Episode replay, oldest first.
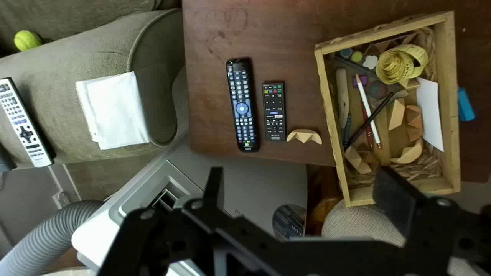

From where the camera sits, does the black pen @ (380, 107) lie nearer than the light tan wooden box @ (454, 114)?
No
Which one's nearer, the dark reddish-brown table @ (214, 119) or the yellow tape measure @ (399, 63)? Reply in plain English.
It looks like the yellow tape measure is nearer.
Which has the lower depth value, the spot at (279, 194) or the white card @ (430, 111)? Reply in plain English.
Going with the white card @ (430, 111).
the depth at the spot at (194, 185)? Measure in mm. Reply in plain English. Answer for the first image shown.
Close to 673 mm.
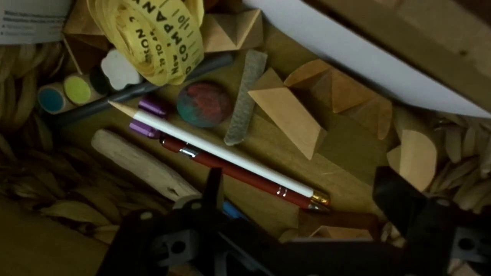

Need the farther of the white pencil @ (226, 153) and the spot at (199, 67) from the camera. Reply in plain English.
Looks like the white pencil @ (226, 153).
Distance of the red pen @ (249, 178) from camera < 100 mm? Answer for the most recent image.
No
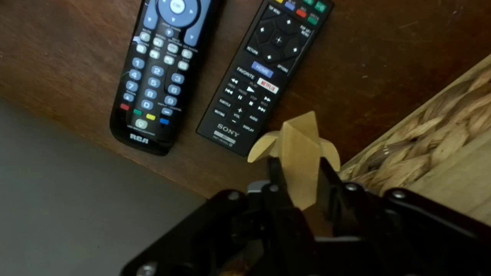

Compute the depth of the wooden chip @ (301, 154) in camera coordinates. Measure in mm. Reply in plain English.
162 mm from the camera.
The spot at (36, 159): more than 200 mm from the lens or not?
Yes
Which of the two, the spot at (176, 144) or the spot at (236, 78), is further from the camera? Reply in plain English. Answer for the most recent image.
The spot at (176, 144), it's more distant.
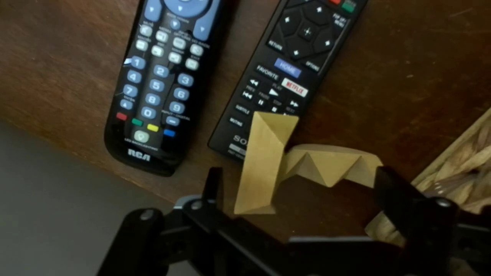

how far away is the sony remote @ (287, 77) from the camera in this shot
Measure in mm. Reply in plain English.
The depth is 170 mm.
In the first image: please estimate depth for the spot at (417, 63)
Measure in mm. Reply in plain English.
Somewhere near 510 mm.
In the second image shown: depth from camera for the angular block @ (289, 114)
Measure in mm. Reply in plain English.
The depth is 187 mm.
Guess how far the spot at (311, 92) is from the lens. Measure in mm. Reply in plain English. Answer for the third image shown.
It's 227 mm away.
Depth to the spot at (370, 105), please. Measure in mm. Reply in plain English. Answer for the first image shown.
Depth: 572 mm.
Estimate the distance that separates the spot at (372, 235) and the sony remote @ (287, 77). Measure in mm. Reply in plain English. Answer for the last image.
Roughly 133 mm in a straight line.
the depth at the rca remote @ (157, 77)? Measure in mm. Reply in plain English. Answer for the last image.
161 mm.
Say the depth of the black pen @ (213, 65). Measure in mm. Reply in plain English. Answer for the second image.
184 mm from the camera.
